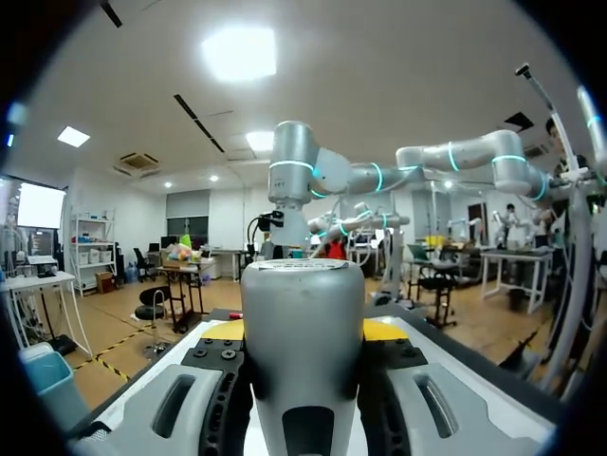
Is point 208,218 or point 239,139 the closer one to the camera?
point 239,139

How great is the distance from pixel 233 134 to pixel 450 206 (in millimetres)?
5049

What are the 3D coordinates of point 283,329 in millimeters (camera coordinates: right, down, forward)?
(-9, 33, 65)

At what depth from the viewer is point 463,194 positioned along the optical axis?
4174 mm

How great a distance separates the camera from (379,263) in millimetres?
4248

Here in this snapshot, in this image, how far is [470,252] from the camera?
124.11 inches

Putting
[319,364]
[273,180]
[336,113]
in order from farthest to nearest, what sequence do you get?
[336,113] → [273,180] → [319,364]

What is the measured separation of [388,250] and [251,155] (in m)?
2.92

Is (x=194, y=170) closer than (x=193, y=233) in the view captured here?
Yes

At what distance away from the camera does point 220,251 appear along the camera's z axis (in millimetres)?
4496

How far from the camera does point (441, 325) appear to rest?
170.8 cm

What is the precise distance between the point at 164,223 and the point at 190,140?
338.3 centimetres

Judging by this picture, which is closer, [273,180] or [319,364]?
[319,364]

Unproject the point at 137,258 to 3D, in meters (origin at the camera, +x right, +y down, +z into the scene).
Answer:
(-4.182, 0.586, 3.596)

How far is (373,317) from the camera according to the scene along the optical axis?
0.56 meters

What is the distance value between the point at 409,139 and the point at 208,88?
9.923 feet

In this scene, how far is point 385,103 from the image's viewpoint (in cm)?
194.7

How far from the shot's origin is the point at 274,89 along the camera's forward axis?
1.76 meters

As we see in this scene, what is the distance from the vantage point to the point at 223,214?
4.70 metres

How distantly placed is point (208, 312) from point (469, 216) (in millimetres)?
6224

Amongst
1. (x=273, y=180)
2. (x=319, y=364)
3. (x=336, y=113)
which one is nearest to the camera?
(x=319, y=364)

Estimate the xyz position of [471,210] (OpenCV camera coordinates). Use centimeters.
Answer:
(442.9, -66.6, 407.7)

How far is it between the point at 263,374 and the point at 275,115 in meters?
2.78
